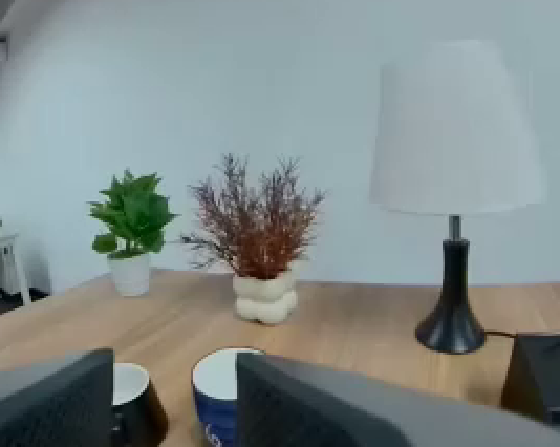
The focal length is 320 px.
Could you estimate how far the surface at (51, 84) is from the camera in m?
1.652
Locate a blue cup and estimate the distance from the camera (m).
(221, 401), 0.245 m
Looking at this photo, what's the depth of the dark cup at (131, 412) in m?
0.255
